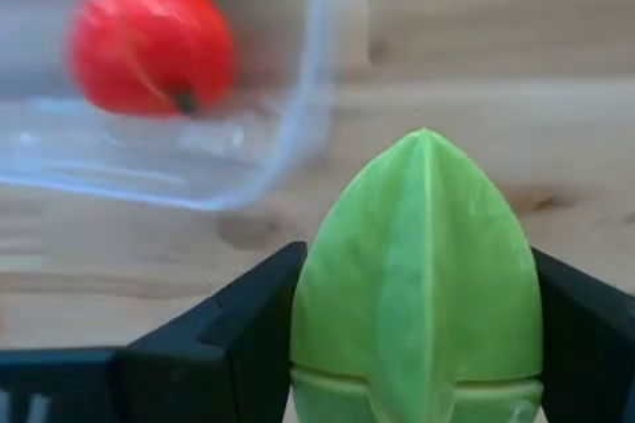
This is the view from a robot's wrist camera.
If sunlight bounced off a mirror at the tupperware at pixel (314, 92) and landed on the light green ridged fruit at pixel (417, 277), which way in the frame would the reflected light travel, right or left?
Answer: right
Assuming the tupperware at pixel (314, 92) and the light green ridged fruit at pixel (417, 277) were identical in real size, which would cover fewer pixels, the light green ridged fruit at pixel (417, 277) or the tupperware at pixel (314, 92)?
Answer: the tupperware
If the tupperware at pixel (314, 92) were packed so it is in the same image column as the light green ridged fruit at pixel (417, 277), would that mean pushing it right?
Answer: yes
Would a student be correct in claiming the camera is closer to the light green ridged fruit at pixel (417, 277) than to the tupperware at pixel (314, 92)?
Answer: yes
